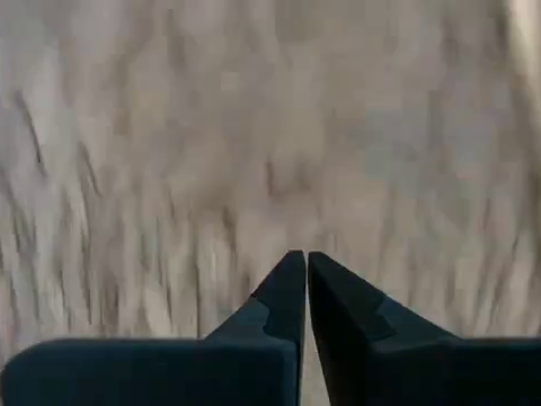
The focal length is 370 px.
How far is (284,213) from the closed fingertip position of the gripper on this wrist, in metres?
0.052

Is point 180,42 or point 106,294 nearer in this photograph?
point 180,42

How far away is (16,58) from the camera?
0.480 feet

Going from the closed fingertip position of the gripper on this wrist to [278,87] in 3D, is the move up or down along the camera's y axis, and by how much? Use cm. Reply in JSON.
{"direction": "up", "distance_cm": 6.7}

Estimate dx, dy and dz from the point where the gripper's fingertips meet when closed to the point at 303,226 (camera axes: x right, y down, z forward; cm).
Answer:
(0.2, -1.0, 5.1)

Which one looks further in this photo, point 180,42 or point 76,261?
point 76,261

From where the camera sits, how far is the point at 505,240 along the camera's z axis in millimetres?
159

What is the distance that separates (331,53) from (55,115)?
116mm

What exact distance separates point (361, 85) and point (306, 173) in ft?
0.137

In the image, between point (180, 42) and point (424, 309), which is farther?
point (424, 309)

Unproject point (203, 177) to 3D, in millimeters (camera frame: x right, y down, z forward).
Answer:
(-29, -11, 158)

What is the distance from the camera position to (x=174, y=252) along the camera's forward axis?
0.518ft

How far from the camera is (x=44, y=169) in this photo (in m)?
0.158

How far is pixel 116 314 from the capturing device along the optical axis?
16.7 cm

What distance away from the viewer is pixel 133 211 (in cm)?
16.2

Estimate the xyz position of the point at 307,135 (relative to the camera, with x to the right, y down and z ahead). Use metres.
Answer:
(0.015, -0.028, 0.152)

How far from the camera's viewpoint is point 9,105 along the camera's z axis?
15.1cm

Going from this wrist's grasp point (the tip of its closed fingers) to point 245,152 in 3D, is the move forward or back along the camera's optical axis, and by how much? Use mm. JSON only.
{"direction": "forward", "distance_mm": 45}

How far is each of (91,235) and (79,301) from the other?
0.033 metres

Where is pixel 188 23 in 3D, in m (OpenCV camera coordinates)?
(-0.031, -0.068, 0.138)

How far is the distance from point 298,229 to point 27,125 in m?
0.122

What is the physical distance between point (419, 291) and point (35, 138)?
18.0cm

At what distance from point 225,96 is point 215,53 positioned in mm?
16

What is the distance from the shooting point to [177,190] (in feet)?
0.523

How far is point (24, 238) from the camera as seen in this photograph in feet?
0.544
